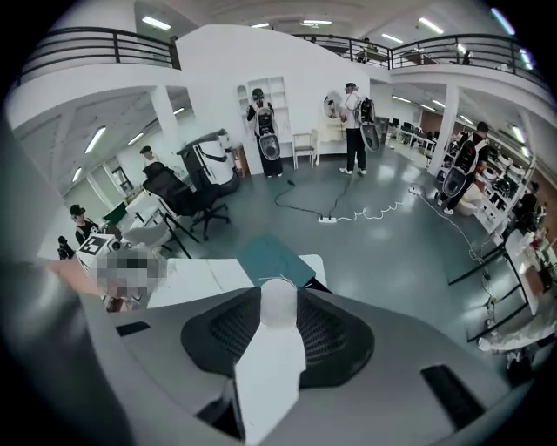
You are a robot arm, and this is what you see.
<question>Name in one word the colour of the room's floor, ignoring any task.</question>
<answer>Grey</answer>
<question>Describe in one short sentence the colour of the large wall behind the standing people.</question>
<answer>The large wall is white.</answer>
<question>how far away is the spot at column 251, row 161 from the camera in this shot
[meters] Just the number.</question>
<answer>2.59</answer>
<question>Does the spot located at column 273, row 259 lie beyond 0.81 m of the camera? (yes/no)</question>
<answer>no</answer>
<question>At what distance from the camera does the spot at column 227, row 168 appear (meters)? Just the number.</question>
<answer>2.16</answer>
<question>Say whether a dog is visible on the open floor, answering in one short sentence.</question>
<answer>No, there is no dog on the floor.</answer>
